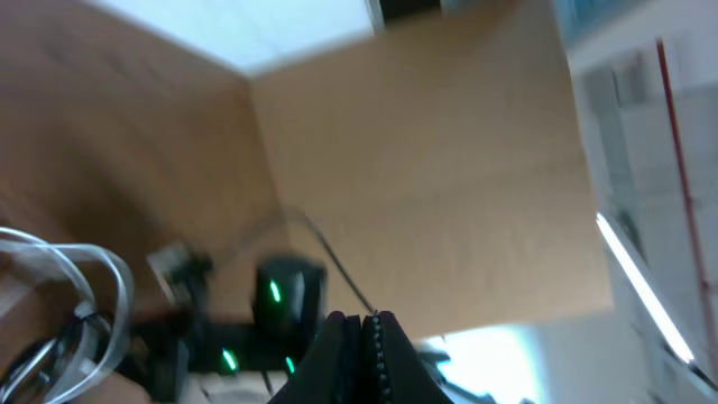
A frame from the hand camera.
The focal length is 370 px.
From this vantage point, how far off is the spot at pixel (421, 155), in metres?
0.921
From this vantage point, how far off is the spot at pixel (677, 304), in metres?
2.786
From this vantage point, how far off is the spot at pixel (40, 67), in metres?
0.402
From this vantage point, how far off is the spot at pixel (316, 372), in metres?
0.063
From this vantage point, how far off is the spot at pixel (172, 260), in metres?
0.334
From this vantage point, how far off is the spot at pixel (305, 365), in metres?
0.066
